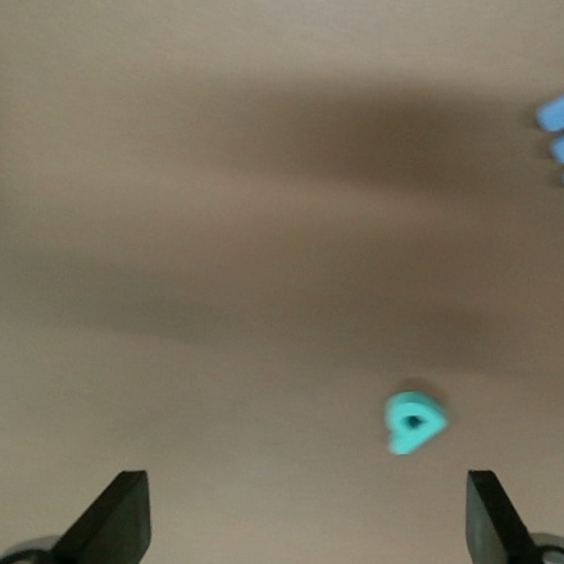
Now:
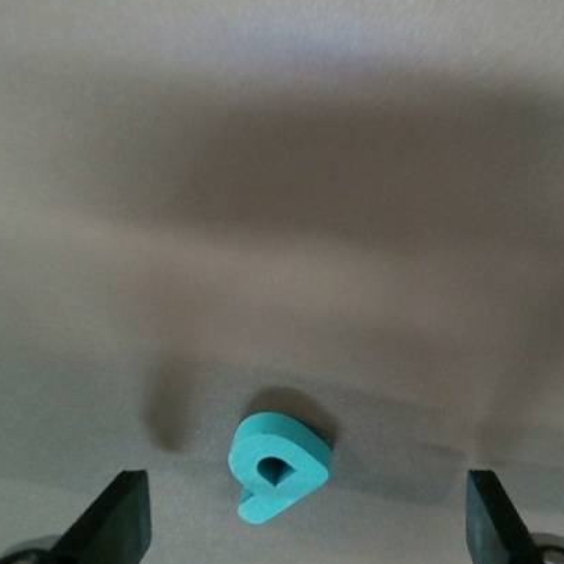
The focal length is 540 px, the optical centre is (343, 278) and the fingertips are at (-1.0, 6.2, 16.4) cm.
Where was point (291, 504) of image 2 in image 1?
[423, 442]
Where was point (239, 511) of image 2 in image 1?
[391, 447]
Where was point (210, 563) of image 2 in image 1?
[368, 482]
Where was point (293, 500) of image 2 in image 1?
[425, 440]
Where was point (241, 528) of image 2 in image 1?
[387, 457]
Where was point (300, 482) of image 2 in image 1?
[429, 429]
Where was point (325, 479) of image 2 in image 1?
[445, 426]
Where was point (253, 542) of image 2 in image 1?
[397, 467]
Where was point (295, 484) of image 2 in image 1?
[425, 430]
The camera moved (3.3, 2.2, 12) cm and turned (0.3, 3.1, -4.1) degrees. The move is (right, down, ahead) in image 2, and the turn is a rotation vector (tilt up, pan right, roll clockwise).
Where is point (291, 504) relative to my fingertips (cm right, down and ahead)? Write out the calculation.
In image 1: (423, 442)
Lens distortion: small
With the camera's turn undone = (423, 442) rotated by (-0.3, -3.1, 4.1) degrees = (382, 448)
Disparity in x = 382 - 291 = 91 px
Pixels from centre = 382 - 343 = 39 px
Depth = (focal length × move right - pixels from centre × move ahead) / disparity = (540 × 3.3 - 39 × 12) / 91 = (1782 - 468) / 91 = 1314 / 91 = 14.4 cm
Right of the camera = (x - centre x) × depth / focal length = (291 - 343) × 14.4 / 540 = -1.4 cm
Down from the camera = (y - centre y) × depth / focal length = (504 - 278) × 14.4 / 540 = 6.0 cm
Offset = (right, down, depth) - fingertips = (-1.4, 6.0, 14.4) - (-1.0, 6.2, 16.4) = (-0.4, -0.2, -2.0) cm
Would closing now pinch that exact spot? yes
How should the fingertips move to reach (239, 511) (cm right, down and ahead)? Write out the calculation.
In image 1: (391, 447)
Lens distortion: small
With the camera's turn undone = (391, 447) rotated by (-0.3, -3.1, 4.1) degrees = (349, 452)
Disparity in x = 349 - 239 = 110 px
Pixels from centre = 349 - 343 = 6 px
Depth = (focal length × move right - pixels from centre × move ahead) / disparity = (540 × 3.3 - 6 × 12) / 110 = (1782 - 72) / 110 = 1710 / 110 = 15.5 cm
Right of the camera = (x - centre x) × depth / focal length = (239 - 343) × 15.5 / 540 = -3.0 cm
Down from the camera = (y - centre y) × depth / focal length = (511 - 278) × 15.5 / 540 = 6.7 cm
Offset = (right, down, depth) - fingertips = (-3.0, 6.7, 15.5) - (-1.0, 6.2, 16.4) = (-2.0, 0.5, -0.9) cm
Would closing now pinch that exact spot? yes
